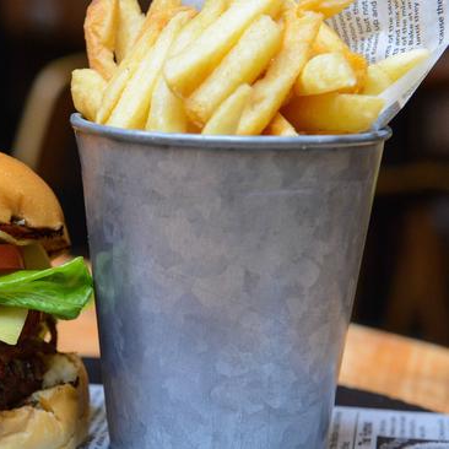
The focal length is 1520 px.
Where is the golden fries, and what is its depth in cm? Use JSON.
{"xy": [281, 71], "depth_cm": 42.5}
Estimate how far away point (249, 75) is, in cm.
42.4
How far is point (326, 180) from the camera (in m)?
0.44
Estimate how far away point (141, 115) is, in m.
0.44
